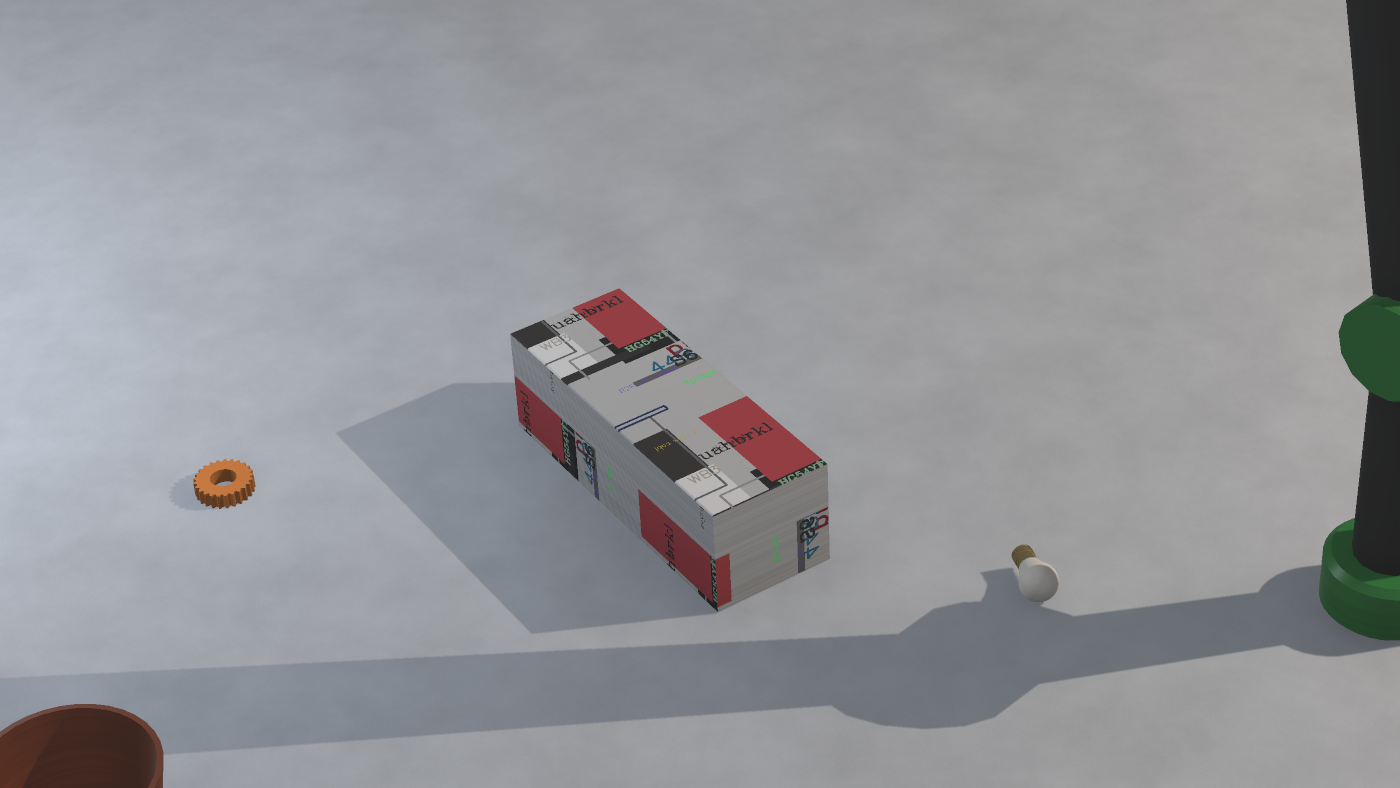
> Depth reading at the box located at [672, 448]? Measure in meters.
Roughly 1.63 metres.
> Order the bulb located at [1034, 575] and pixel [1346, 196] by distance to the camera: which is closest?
The bulb located at [1034, 575].
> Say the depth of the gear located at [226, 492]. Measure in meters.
Roughly 1.71 metres.
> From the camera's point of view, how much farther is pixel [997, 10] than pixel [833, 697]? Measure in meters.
Roughly 0.55 metres.
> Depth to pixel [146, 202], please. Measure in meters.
Roughly 1.97 metres.
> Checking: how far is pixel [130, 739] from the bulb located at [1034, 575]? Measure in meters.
Roughly 0.48 metres.
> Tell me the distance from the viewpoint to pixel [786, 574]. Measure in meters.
Roughly 1.64 metres.
